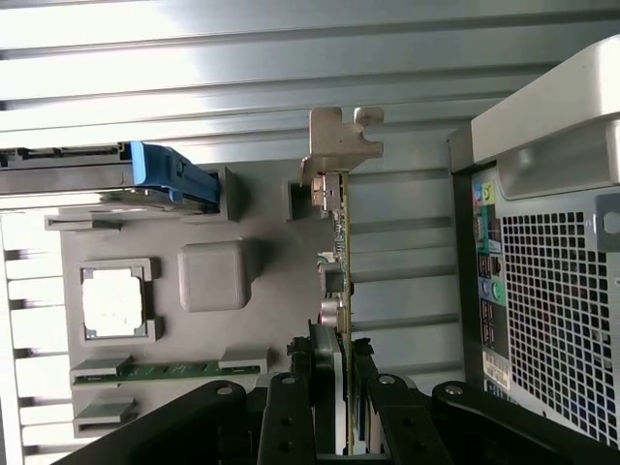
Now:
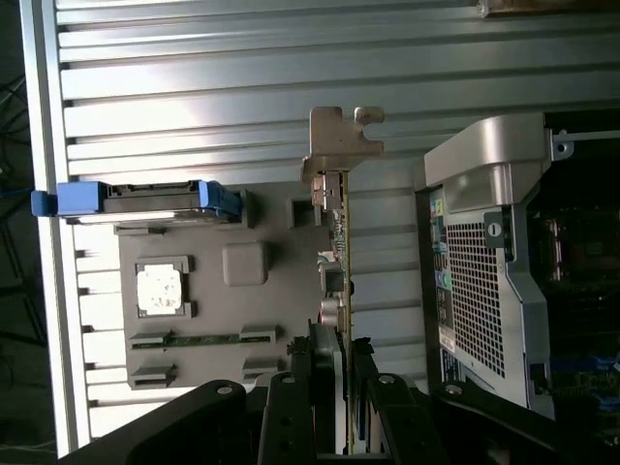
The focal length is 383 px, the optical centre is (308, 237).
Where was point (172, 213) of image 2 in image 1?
[97, 195]
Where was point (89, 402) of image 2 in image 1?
[25, 448]
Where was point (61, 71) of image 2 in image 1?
out of view
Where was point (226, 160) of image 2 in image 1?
[202, 132]
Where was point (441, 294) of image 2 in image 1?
[487, 308]
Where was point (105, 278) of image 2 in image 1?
[44, 287]
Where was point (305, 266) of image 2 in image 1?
[305, 269]
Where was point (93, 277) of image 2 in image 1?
[29, 285]
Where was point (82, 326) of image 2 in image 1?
[15, 350]
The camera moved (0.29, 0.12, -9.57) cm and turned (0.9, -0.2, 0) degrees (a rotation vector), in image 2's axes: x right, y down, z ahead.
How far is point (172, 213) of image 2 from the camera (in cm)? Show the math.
Same point in image 1: (97, 195)
Lens distortion: small
With the camera's turn undone = (97, 195) rotated by (-0.9, 0.2, 0) degrees = (99, 201)
Disparity in x = 99 - 172 = -73 px
Pixels from centre = 99 - 308 = -209 px
Depth = (focal length · move right - pixels from centre · move ahead) / disparity = (383 · 0.29 - (-209) · (-9.57)) / (-73) = (111.07 - 2000.13) / (-73) = -1889.06 / (-73) = 25.9 cm
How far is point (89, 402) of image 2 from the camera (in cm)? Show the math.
Same point in image 1: (25, 448)
Lens distortion: small
With the camera's turn undone = (25, 448) rotated by (-0.9, 0.2, 0) degrees = (25, 455)
Disparity in x = 25 - 89 = -64 px
Pixels from centre = 25 - 308 = -283 px
Depth = (focal length · move right - pixels from centre · move ahead) / disparity = (383 · 0.29 - (-283) · (-9.57)) / (-64) = (111.07 - 2708.31) / (-64) = -2597.24 / (-64) = 40.6 cm
